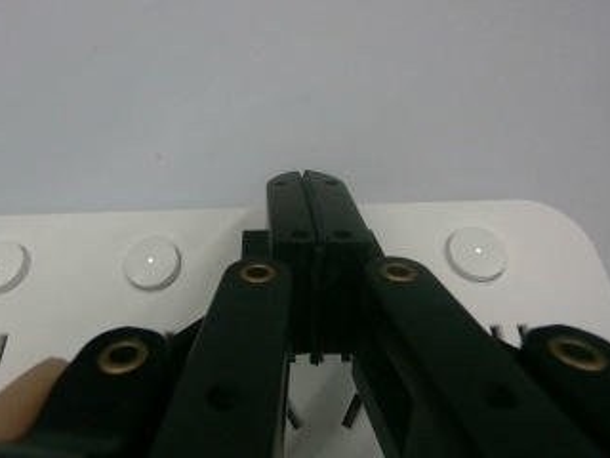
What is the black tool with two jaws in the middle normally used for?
Gripping and picking up objects

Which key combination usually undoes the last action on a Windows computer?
Ctrl+Z

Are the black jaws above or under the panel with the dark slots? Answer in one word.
Above

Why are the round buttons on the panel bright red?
The round buttons aren't red; they are white.

I want to know how far the surface at (58, 92) is from the camera. Answer in metres.
0.18 m

